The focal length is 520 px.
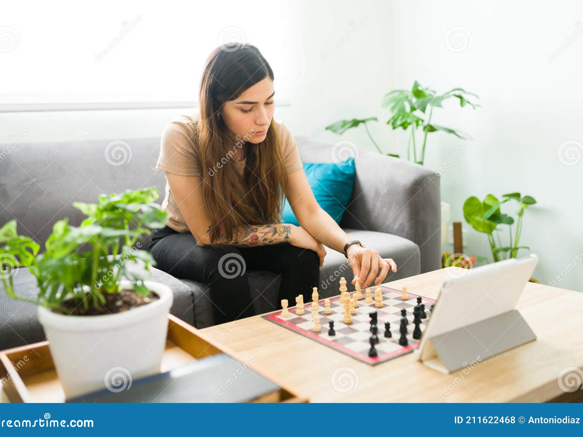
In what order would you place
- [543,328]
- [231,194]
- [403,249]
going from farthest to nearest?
[403,249] > [231,194] > [543,328]

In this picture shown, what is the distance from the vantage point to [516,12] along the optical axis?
254 cm

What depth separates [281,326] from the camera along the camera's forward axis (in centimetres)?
119

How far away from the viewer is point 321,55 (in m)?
3.04

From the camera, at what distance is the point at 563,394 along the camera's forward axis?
1.07m

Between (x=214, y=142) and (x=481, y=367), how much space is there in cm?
108

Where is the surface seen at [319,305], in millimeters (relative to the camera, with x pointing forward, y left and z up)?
(1316, -72, -223)

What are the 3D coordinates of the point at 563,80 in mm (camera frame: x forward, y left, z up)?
(2376, -1252, 635)

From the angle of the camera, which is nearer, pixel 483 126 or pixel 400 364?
pixel 400 364

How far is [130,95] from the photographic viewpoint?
8.00 feet

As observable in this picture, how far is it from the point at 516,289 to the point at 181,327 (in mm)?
681

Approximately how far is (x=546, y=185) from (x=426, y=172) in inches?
29.2

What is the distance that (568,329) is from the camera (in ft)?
3.68

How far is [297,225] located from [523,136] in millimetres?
1285

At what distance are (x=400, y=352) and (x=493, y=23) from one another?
224 centimetres

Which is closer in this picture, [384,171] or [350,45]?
[384,171]

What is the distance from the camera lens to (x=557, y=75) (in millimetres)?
2397

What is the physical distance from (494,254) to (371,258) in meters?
1.44

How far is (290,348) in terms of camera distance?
1051mm

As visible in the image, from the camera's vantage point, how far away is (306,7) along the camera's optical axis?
2.95 metres

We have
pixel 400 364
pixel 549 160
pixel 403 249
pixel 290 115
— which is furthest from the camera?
pixel 290 115

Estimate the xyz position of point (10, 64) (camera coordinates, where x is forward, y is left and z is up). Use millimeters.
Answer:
(2163, 1183, 650)

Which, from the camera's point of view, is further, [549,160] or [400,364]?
[549,160]
